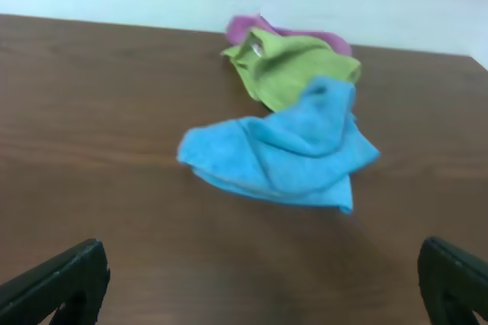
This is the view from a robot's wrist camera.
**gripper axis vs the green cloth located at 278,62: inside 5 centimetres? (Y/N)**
Y

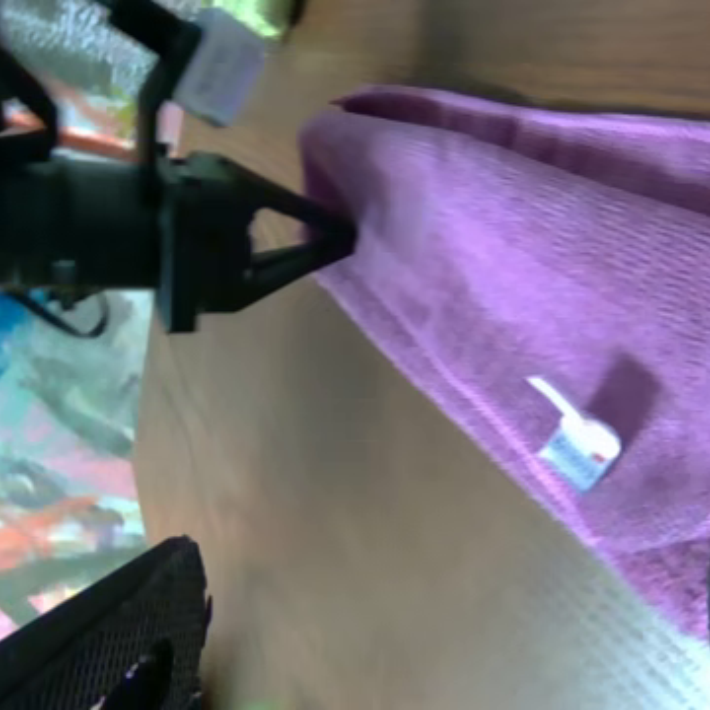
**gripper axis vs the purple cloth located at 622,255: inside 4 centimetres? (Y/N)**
N

